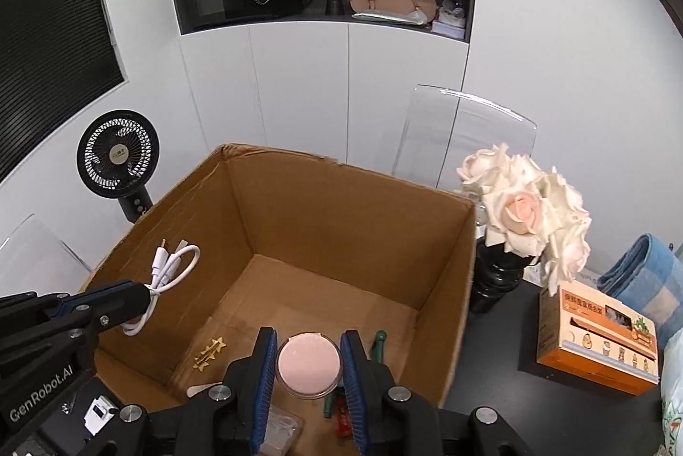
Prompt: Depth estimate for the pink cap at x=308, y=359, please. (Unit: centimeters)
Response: 9.1 centimeters from the camera.

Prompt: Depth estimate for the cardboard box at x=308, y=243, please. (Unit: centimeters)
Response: 40.2 centimeters from the camera.

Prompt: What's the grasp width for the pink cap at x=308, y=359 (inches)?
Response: Around 0.8 inches across.

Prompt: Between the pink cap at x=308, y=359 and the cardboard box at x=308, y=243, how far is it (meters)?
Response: approx 0.315 meters

